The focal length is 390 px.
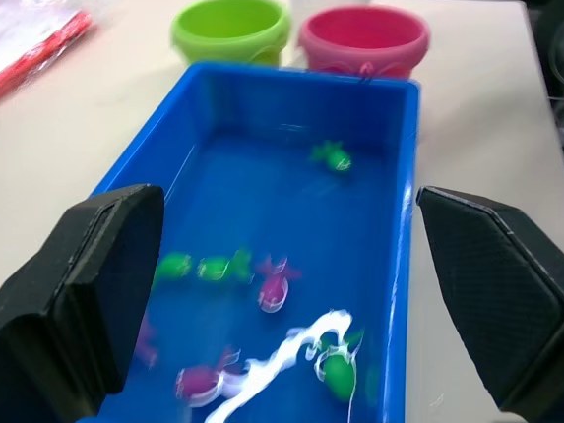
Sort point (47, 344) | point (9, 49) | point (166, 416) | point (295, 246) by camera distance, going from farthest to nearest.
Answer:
point (9, 49) > point (295, 246) > point (166, 416) > point (47, 344)

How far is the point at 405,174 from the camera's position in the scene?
23.5cm

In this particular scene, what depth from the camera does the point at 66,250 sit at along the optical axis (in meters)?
0.060

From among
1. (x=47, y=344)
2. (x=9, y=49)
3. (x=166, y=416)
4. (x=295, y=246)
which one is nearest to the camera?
(x=47, y=344)

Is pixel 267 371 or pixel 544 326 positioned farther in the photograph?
pixel 267 371

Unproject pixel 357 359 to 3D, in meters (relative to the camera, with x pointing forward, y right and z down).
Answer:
(0.209, 0.041, 0.081)

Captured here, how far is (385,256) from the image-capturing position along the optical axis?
10.13 inches

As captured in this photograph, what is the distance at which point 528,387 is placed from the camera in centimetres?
6.4

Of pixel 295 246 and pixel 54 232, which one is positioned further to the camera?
pixel 295 246

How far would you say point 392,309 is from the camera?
0.182 meters

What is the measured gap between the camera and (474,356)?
7.6cm

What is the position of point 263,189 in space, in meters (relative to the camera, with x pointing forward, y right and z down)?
(0.307, -0.016, -0.018)

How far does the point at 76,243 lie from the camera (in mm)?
61

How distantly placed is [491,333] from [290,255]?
19.2 centimetres

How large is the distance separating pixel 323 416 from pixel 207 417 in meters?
0.060

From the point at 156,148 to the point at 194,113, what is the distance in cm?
6.2

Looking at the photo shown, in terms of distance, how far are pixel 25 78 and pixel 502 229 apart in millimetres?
570

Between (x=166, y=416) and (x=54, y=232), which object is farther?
(x=166, y=416)

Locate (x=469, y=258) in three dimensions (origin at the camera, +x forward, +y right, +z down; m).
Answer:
(0.078, 0.038, 0.009)

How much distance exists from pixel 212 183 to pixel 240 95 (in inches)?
3.17

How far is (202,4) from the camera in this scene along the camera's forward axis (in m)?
0.383

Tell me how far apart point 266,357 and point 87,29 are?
0.545 meters

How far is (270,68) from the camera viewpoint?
31.5cm
